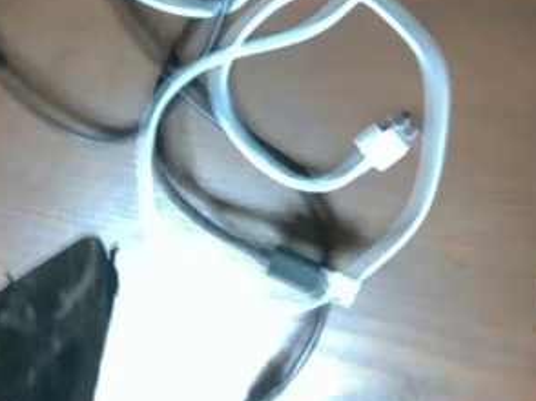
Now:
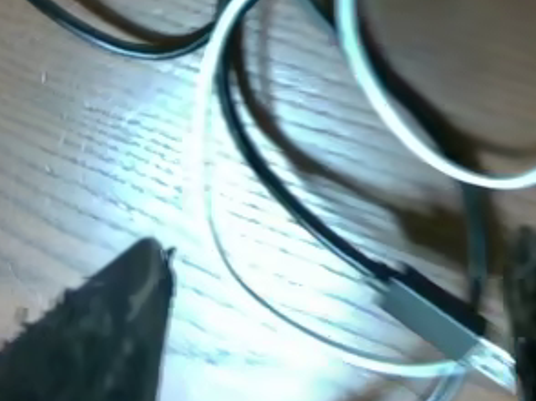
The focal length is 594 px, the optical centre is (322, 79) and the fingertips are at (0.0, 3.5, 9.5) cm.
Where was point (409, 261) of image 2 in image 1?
[282, 245]
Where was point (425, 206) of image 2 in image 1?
[290, 216]
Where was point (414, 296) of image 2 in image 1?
[286, 264]
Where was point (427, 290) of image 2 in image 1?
[293, 256]
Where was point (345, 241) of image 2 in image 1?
[243, 240]
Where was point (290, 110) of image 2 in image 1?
[205, 172]
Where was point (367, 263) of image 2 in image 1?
[258, 250]
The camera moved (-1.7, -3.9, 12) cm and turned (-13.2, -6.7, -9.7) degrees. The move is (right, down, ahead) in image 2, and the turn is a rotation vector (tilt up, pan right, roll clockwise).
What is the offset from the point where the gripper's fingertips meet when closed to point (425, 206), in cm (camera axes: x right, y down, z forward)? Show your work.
Same point in image 1: (290, 216)
Lens distortion: small
Corrected for the turn = (290, 216) rotated by (13.2, 6.7, 9.7) degrees = (349, 76)
Parallax in y = 76 - 206 = -130 px
Pixels from centre = 76 - 79 = -3 px
Depth = (focal length * move down - pixels from centre * move ahead) / parallax = (594 * (-3.9) - (-3) * 12) / (-130) = (-2316.6 - (-36)) / (-130) = -2280.6 / (-130) = 17.5 cm
Right of the camera = (x - centre x) * depth / focal length = (425 - 322) * 17.5 / 594 = 3.0 cm
Down from the camera = (y - centre y) * depth / focal length = (206 - 79) * 17.5 / 594 = 3.7 cm
From the fingertips = (right, down, depth) - fingertips = (3.0, 3.7, 17.5) - (0.0, 3.5, 9.5) = (3.0, 0.2, 8.0) cm
Between the fingers? no
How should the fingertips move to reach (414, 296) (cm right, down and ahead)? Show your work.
Same point in image 1: (286, 264)
Lens distortion: small
Corrected for the turn = (286, 264) rotated by (13.2, 6.7, 9.7) degrees = (338, 119)
Parallax in y = 119 - 296 = -177 px
Pixels from centre = 119 - 79 = 40 px
Depth = (focal length * move down - pixels from centre * move ahead) / parallax = (594 * (-3.9) - 40 * 12) / (-177) = (-2316.6 - 480) / (-177) = -2796.6 / (-177) = 15.8 cm
Right of the camera = (x - centre x) * depth / focal length = (414 - 322) * 15.8 / 594 = 2.4 cm
Down from the camera = (y - centre y) * depth / focal length = (296 - 79) * 15.8 / 594 = 5.8 cm
From the fingertips = (right, down, depth) - fingertips = (2.4, 5.8, 15.8) - (0.0, 3.5, 9.5) = (2.4, 2.3, 6.3) cm
Between the fingers? no
